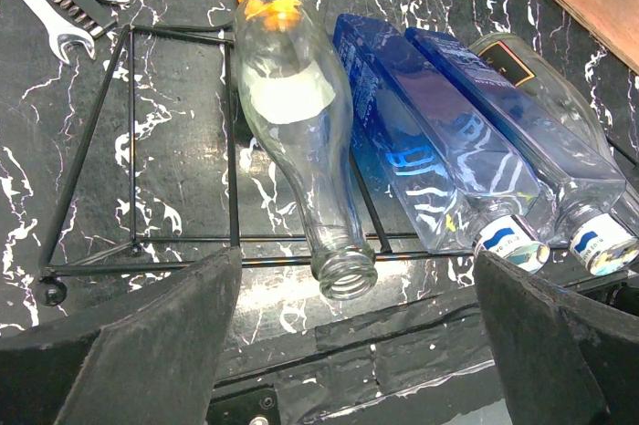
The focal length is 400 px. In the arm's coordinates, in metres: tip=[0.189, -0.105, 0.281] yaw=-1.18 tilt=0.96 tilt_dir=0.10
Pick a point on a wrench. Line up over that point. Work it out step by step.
Wrench: at (64, 35)
Going straight down, the gripper lands at: (320, 248)
Gap right in the image ≈ -0.167 m
Gap up in the image ≈ 0.173 m
Image right, in the arm's axes = (cos(yaw), sin(yaw)) = (cos(-1.18), sin(-1.18)) = (0.381, -0.925)
Image up, in the arm's axes = (-sin(yaw), cos(yaw)) = (0.925, 0.381)
Move = gap right · image right + gap up · image up = -0.167 · (0.381, -0.925) + 0.173 · (0.925, 0.381) = (0.096, 0.220) m
Target = tip + move = (0.189, -0.105) + (0.096, 0.220) = (0.285, 0.115) m
Distance to move = √(0.096² + 0.220²) = 0.240 m
Lined up already (within 0.02 m)? 0.240 ≥ 0.02, so no
